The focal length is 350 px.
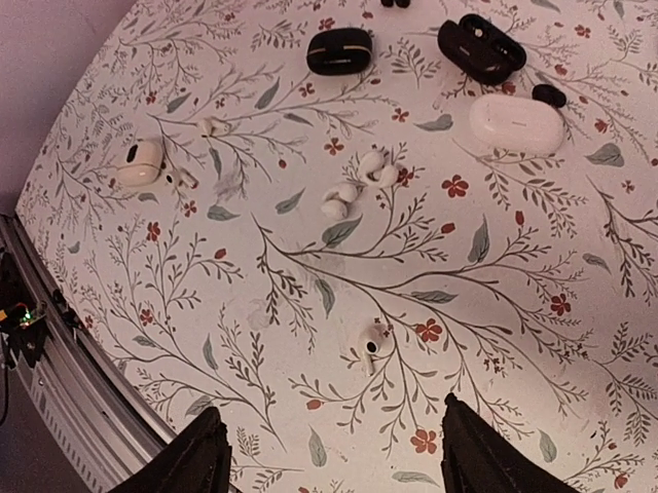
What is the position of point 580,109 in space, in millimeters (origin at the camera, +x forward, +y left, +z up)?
(203, -187, 101)

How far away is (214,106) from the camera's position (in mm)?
300

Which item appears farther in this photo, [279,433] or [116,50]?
[116,50]

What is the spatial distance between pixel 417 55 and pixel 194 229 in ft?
0.760

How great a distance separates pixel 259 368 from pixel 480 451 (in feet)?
0.644

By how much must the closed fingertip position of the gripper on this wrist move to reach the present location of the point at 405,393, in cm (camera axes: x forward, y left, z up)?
(11.2, -4.6, -4.2)

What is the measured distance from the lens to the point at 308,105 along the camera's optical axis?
0.268 metres

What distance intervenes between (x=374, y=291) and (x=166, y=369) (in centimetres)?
18.6

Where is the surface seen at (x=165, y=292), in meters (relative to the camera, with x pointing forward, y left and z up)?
(0.274, 0.140, -0.041)

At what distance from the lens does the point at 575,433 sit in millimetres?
165

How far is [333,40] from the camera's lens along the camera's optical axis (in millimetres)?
247

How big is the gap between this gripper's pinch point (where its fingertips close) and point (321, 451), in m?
0.149

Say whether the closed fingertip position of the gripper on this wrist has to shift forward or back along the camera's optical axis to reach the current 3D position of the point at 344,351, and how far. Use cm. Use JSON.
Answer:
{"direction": "forward", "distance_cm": 12.9}

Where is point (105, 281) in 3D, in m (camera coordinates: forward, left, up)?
(0.300, 0.225, -0.037)

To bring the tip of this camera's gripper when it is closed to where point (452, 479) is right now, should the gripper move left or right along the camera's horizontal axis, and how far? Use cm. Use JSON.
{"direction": "right", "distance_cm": 3.3}

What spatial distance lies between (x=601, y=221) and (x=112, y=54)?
0.604 meters

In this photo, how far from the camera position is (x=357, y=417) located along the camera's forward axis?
21.1 cm

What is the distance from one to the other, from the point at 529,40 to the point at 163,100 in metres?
0.359

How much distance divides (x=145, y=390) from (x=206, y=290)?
11.5 cm

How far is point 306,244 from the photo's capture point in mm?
244

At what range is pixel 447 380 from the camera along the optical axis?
200mm

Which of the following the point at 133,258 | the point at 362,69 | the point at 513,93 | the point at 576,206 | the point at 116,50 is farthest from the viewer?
the point at 116,50

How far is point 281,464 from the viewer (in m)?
0.218

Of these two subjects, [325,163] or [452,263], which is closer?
[452,263]

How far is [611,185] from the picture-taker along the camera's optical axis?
188mm

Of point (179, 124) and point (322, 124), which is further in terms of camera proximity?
point (179, 124)

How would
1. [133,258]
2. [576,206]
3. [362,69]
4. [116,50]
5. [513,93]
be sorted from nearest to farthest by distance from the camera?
[576,206]
[513,93]
[362,69]
[133,258]
[116,50]
